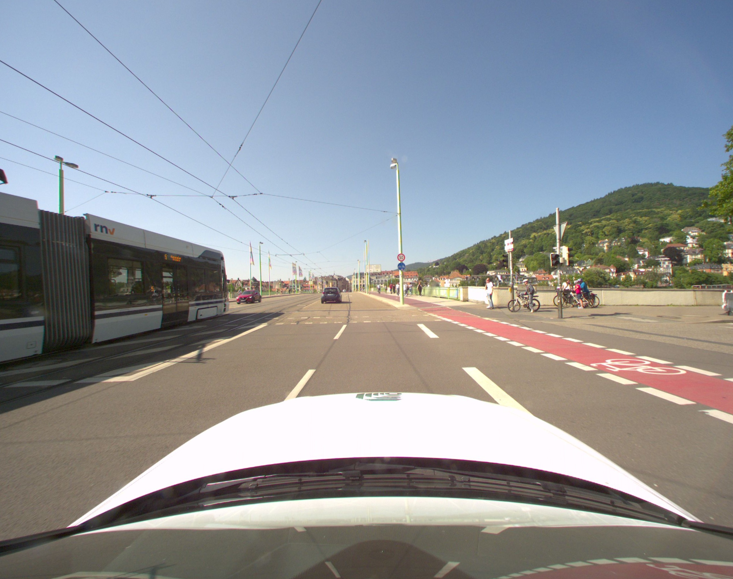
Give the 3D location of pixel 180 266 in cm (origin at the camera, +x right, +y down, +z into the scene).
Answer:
(-759, -96, 1175)

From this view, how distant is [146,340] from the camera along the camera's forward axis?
8.72 meters

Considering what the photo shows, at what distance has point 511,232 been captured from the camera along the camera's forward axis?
49.4ft

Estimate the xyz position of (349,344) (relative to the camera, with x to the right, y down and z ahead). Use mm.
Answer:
(-419, 1393, 7227)

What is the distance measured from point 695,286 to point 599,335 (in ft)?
78.8

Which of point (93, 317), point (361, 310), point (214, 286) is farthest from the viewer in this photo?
point (361, 310)

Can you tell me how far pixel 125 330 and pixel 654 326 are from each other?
57.8 ft

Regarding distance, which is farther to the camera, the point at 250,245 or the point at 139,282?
the point at 250,245

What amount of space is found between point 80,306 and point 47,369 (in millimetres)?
2263

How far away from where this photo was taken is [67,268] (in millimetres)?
7276

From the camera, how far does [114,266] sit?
27.5 feet

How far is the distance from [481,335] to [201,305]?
1219 centimetres

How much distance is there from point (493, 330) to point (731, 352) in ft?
16.4

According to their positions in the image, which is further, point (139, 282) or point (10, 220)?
point (139, 282)

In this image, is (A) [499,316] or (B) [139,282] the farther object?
(A) [499,316]

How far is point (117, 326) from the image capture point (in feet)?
27.7

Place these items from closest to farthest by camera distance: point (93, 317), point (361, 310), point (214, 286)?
1. point (93, 317)
2. point (214, 286)
3. point (361, 310)

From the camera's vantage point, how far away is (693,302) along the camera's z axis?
1771cm

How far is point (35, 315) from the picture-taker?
6.43 meters

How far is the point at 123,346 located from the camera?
790 centimetres

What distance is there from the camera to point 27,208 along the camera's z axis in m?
6.39

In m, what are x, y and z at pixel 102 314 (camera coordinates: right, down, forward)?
(-7.33, 0.67, 8.08)

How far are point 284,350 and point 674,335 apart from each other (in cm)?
1095
